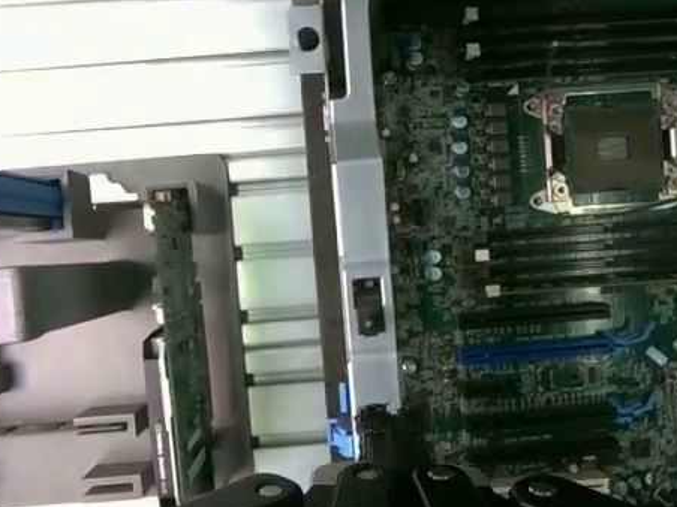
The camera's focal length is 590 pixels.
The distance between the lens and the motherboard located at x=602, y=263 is 0.344 meters.
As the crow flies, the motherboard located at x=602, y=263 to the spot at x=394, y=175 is 0.135 meters.
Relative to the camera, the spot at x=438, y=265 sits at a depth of 0.346 meters.
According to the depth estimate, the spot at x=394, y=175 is 0.344 meters from the camera.
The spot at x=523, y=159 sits 0.344 meters from the camera.
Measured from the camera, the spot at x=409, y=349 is 0.348 meters away.
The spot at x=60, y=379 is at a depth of 0.364 meters.
